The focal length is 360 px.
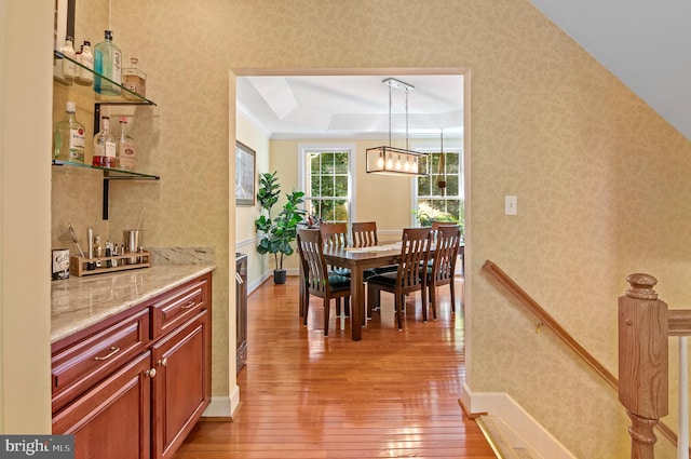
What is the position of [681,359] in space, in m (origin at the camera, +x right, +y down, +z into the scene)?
(0.89, 0.34, 0.96)

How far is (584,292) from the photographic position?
220 centimetres

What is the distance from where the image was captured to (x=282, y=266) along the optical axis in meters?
6.23

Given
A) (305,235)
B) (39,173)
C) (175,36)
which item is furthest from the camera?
(305,235)

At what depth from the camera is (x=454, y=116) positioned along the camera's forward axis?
5.70 m

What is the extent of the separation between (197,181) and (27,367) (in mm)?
1593

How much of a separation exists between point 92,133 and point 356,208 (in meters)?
4.76

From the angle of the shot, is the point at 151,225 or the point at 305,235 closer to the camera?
the point at 151,225

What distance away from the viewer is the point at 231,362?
86.9 inches

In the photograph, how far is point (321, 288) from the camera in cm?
355

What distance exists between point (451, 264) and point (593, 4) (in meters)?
2.75

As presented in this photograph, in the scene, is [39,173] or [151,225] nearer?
[39,173]

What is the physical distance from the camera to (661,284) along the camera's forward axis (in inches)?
88.4

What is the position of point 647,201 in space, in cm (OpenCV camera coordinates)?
(183, -17, 219)

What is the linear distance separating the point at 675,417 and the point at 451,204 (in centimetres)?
453

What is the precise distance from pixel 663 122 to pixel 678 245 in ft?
2.47

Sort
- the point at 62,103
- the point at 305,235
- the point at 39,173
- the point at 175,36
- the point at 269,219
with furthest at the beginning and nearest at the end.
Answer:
the point at 269,219 → the point at 305,235 → the point at 175,36 → the point at 62,103 → the point at 39,173

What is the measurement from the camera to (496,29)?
2.15 metres

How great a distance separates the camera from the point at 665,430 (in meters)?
2.22

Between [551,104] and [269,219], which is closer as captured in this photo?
[551,104]

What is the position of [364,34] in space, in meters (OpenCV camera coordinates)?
(0.11, -1.16, 2.14)

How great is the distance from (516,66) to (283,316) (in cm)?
325

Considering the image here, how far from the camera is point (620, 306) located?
101cm
